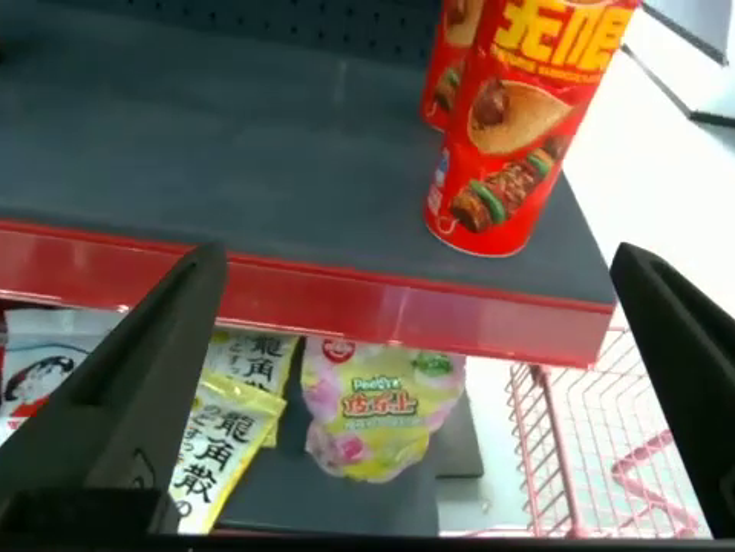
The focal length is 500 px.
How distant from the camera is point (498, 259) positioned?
280mm

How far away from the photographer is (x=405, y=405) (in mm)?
527

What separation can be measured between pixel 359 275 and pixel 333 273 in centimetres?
1.3

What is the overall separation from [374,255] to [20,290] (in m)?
0.179

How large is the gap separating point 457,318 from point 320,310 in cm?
7.4

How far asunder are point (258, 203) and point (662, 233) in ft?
7.647

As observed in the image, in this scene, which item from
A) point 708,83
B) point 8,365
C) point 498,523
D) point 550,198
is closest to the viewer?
point 550,198

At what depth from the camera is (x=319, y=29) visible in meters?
0.467

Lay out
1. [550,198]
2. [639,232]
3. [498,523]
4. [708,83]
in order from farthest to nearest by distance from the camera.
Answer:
[708,83] → [639,232] → [498,523] → [550,198]

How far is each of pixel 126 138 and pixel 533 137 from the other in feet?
0.786

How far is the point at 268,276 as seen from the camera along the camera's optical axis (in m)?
0.260

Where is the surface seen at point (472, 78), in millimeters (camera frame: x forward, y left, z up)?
(236, -49, 93)

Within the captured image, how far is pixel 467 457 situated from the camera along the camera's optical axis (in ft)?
3.926

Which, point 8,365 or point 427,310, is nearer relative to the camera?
point 427,310

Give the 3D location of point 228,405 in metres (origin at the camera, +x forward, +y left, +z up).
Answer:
(0.615, 0.169, -0.158)

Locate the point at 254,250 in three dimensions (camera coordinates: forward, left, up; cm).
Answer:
(25.7, 5.8, 1.3)

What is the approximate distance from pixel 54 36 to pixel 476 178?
0.372 m

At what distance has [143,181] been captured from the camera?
280 mm

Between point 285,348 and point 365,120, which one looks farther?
point 285,348

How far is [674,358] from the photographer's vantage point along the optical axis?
0.321ft

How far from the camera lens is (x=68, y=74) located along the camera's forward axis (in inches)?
14.23

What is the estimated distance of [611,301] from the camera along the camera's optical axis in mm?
275
